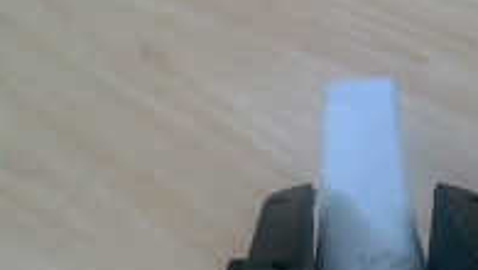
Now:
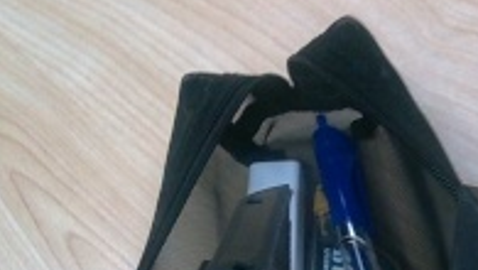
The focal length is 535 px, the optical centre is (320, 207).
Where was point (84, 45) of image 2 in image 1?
out of view
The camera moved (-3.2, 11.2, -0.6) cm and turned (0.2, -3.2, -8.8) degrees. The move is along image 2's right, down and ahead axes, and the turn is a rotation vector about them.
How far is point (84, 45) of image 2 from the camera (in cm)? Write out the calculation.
Same point in image 1: out of view, so can't triangulate
Depth ≈ 27.1 cm
